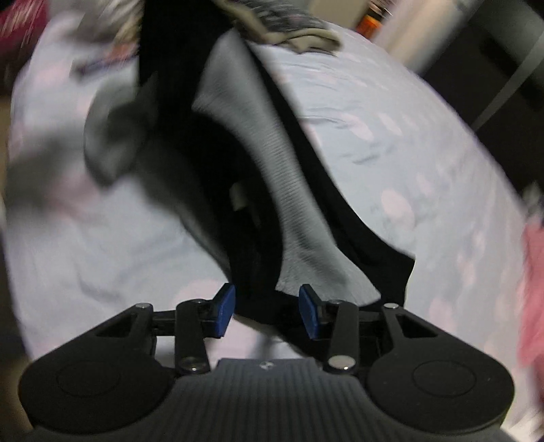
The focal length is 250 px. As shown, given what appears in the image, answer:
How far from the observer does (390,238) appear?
298 mm

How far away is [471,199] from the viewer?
507mm

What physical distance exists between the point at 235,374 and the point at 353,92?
59.6cm

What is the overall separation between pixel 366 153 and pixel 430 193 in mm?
161

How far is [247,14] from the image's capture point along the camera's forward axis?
44.9 cm

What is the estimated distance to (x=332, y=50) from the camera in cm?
62.4

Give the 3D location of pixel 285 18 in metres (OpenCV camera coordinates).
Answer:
(0.038, -0.489, 0.447)

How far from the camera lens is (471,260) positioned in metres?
0.37

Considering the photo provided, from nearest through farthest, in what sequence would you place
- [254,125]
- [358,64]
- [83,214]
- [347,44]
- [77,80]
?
[254,125] → [83,214] → [77,80] → [358,64] → [347,44]

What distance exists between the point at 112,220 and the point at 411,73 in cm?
153.6

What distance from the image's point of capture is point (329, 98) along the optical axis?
1.402 feet

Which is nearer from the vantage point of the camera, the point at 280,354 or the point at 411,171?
the point at 280,354

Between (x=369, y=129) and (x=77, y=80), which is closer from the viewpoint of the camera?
(x=77, y=80)

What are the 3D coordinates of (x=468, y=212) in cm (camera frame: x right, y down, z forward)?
(46.7, -3.5, 45.9)

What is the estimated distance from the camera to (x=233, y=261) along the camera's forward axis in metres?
0.20

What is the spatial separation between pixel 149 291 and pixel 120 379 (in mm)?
139

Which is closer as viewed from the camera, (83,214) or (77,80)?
(83,214)

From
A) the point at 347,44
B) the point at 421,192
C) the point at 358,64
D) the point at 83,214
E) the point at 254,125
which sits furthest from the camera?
the point at 347,44

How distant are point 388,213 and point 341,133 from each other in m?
0.15

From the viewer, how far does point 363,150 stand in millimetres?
378

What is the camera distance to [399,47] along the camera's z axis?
8.059 ft

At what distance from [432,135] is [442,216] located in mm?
373

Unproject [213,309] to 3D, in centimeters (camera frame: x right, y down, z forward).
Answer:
(-2.2, 3.2, 9.4)
